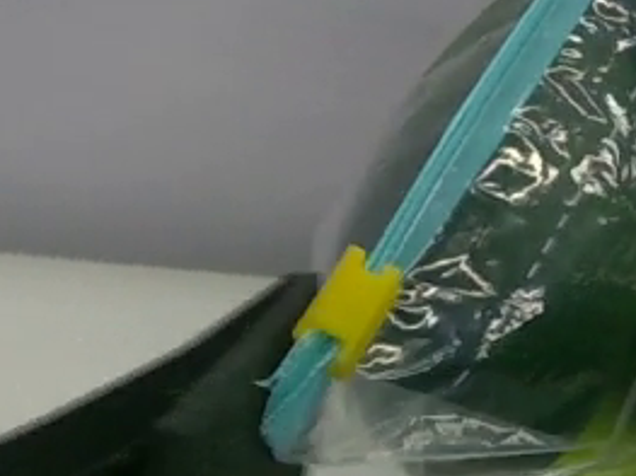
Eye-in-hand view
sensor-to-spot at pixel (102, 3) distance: 77.3cm
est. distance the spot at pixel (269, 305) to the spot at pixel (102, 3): 68.8cm
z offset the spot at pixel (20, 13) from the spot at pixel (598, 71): 64.4cm
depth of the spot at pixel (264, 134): 82.8cm
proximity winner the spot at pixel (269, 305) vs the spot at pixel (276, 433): the spot at pixel (276, 433)
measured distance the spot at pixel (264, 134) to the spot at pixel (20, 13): 21.1cm
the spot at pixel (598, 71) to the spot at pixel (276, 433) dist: 7.0cm
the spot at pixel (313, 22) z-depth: 77.3cm
